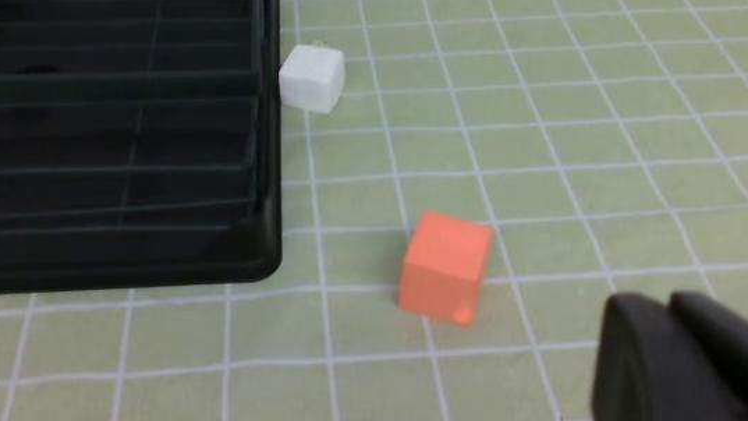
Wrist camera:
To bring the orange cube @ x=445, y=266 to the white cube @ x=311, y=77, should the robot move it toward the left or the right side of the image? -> Left
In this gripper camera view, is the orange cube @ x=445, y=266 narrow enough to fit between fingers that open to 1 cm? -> No
